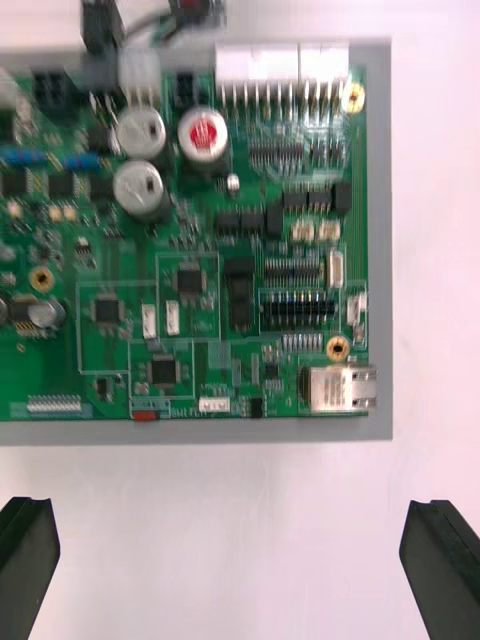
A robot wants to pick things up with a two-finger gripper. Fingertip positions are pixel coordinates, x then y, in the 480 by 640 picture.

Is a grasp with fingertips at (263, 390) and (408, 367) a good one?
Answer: Yes

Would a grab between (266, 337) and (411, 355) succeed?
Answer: No

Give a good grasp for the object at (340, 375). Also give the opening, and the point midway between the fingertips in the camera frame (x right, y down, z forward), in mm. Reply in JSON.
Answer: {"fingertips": [[335, 431], [336, 336]], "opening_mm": 38, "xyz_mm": [40, 25, 156]}

